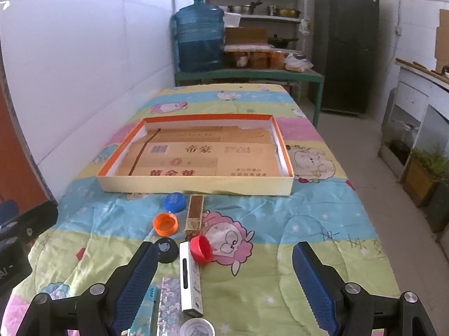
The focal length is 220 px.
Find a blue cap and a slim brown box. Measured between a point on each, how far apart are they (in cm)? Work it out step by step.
Blue cap: pixel (174, 201), depth ≈ 28.3 cm
Slim brown box: pixel (194, 213), depth ≈ 26.2 cm
Offset across the image ≈ 3.3 cm
Depth offset = 28.3 - 26.2 = 2.1 cm
Straight-line distance = √(offset across the image² + depth offset²) = √(3.3² + 2.1²) = 3.9 cm
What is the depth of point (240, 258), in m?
0.230
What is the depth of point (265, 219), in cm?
27.1
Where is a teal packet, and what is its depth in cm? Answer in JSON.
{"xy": [141, 331], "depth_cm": 15.6}
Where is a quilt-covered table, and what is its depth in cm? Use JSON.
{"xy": [277, 250], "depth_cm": 23.5}
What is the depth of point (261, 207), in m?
0.286
